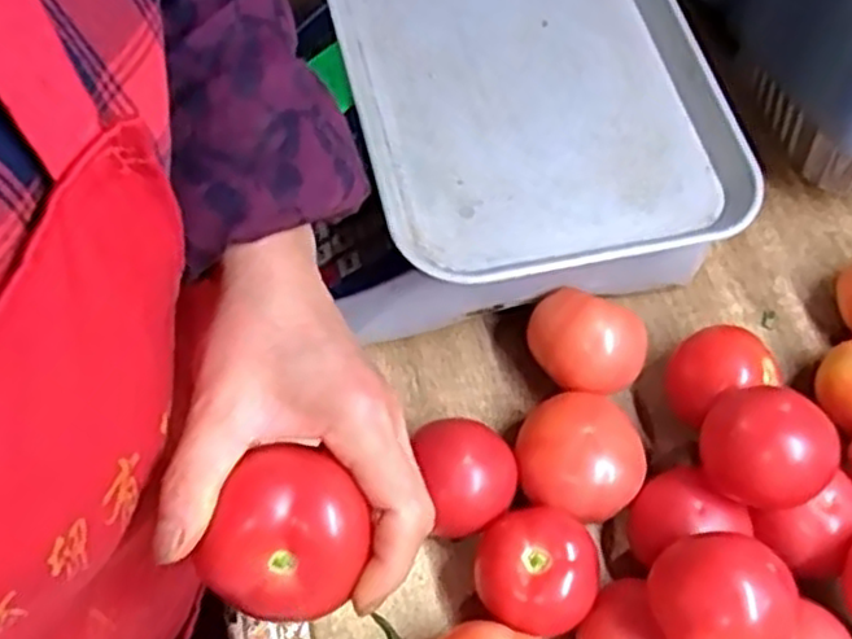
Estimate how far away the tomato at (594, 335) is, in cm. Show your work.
Endpoints: (526, 340), (648, 340)
Actual span ≈ 7.4 cm
Span in pixels = 648 − 526 = 122 px
Focal length ≈ 840 px
Distance = focal length × actual span / span in pixels = 840 × 7.4 / 122 = 51.0 cm
